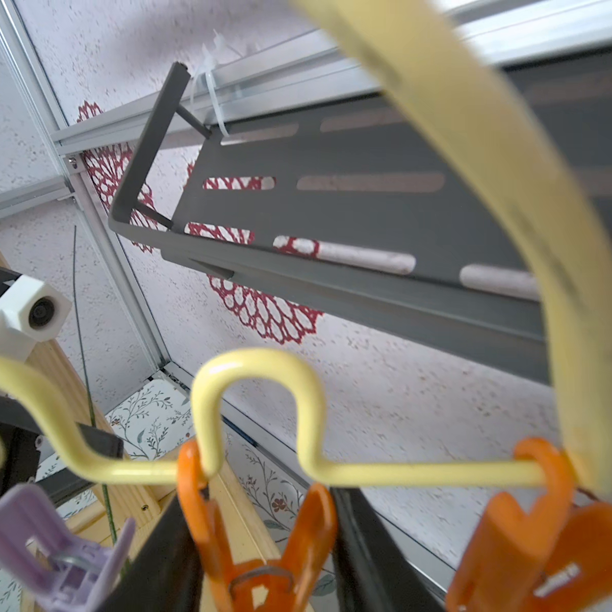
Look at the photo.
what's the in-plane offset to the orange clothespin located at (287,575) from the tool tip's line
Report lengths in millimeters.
4 to the right; 0 down

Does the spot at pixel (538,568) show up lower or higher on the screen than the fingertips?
lower

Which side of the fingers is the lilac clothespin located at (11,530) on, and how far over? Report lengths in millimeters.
82 to the left

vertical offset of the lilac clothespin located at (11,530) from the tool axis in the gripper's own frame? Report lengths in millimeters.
22 down

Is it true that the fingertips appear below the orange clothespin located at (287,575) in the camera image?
no

